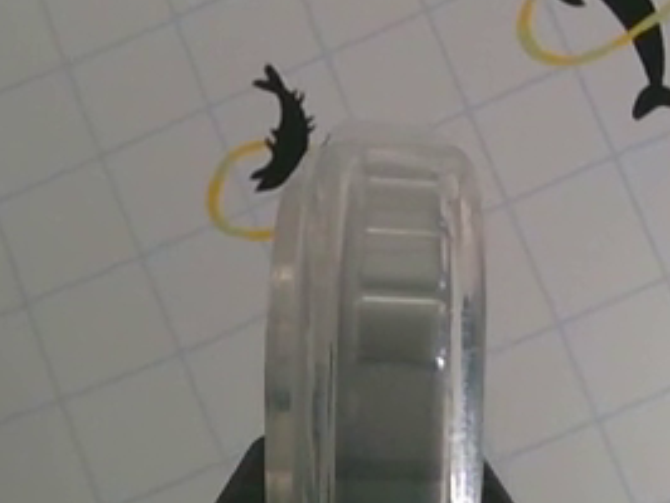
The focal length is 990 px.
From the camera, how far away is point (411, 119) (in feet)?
2.17

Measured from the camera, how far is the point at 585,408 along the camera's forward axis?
655 millimetres

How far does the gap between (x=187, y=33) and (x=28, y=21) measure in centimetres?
11.2

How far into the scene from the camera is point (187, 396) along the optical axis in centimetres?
67.1

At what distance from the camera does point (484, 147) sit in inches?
25.89

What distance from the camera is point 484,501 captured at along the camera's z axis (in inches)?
3.09

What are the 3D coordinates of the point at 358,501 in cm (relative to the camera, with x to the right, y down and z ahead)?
(0.2, 1.8, 7.3)

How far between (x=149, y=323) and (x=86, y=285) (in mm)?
50

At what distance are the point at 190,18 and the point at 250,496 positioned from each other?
2.042ft

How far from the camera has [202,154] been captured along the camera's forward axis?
669 millimetres

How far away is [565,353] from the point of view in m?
0.66

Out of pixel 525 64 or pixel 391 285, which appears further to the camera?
pixel 525 64

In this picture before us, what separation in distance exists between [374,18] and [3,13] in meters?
0.26

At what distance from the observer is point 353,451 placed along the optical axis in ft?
0.24

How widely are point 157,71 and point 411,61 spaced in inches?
6.86

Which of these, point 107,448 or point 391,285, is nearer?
point 391,285

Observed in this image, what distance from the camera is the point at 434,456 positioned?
72 mm

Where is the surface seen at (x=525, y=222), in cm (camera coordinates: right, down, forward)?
(12.6, -2.0, 65.7)

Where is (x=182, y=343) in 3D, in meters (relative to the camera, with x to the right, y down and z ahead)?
(-0.101, 0.060, 0.671)

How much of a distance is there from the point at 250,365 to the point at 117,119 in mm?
190

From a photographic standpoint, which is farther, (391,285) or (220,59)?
(220,59)
